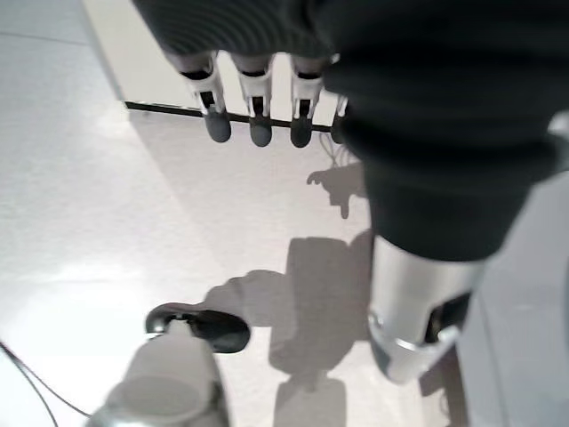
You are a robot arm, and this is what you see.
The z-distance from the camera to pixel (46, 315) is 46.2 centimeters.
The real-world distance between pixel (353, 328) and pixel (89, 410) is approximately 47.0 centimeters.
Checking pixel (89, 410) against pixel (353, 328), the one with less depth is pixel (89, 410).
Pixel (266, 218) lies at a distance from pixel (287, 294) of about 16.7 centimeters.
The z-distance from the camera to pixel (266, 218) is 58.6 centimeters.
